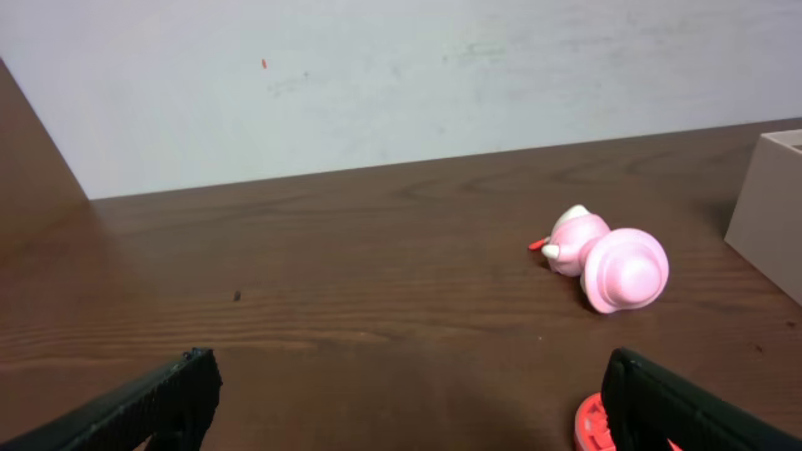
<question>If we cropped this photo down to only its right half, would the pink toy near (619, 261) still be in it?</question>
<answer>yes</answer>
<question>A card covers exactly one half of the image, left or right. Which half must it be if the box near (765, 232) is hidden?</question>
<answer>right</answer>
